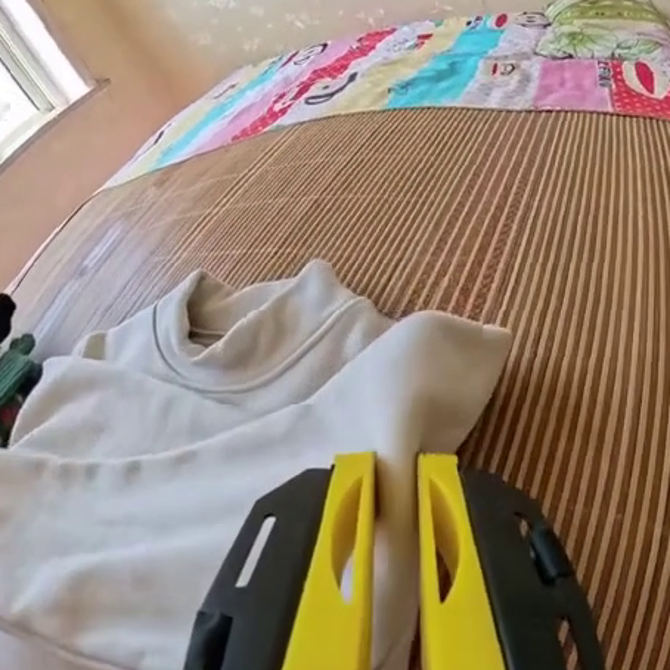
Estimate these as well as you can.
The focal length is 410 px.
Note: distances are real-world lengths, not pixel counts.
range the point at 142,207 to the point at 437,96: 53 centimeters.
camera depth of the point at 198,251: 49 centimeters.
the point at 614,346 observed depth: 22 centimeters.
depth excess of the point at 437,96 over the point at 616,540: 45 centimeters.
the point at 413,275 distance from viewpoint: 32 centimeters.
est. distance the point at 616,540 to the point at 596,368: 10 centimeters.
